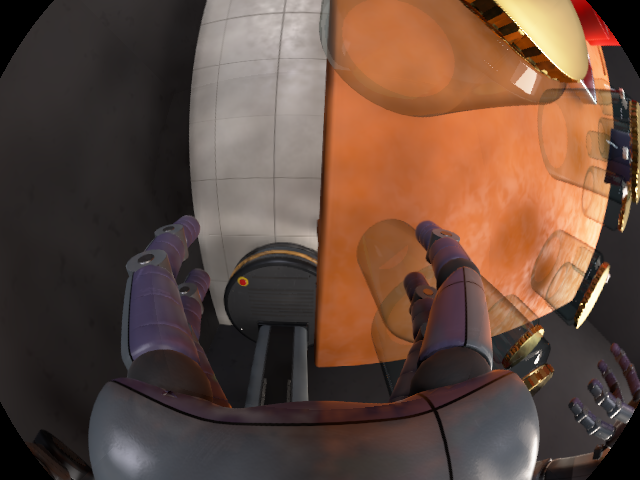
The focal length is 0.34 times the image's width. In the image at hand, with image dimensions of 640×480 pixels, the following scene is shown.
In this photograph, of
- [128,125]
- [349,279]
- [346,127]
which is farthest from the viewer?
[128,125]

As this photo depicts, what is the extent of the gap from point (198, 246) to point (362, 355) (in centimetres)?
104.4

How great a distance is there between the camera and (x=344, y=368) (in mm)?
1090

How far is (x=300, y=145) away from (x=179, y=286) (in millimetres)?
933

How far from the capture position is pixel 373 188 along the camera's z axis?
28.3cm

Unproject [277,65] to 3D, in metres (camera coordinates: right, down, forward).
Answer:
(-0.198, -0.814, 0.764)

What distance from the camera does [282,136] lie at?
0.910 meters

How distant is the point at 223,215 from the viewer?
3.416ft

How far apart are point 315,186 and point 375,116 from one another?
782mm

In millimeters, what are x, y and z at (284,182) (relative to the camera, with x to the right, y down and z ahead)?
(-170, -275, 998)

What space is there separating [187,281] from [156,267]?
7.7 cm

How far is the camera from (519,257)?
1.166 ft

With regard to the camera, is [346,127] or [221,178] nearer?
[346,127]

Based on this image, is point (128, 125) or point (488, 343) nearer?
point (488, 343)

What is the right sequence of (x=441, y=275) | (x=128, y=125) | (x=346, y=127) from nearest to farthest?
(x=441, y=275)
(x=346, y=127)
(x=128, y=125)

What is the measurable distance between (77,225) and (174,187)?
0.544 m

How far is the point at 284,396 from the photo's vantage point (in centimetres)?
64.1

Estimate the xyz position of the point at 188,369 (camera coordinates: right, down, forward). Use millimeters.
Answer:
(-30, 29, 36)

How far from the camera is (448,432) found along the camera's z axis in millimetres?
20

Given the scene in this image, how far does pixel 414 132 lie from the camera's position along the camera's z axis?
0.253 m

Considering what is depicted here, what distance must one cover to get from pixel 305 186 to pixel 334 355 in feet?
2.579

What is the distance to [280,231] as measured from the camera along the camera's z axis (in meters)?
1.095

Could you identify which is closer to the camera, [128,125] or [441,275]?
[441,275]
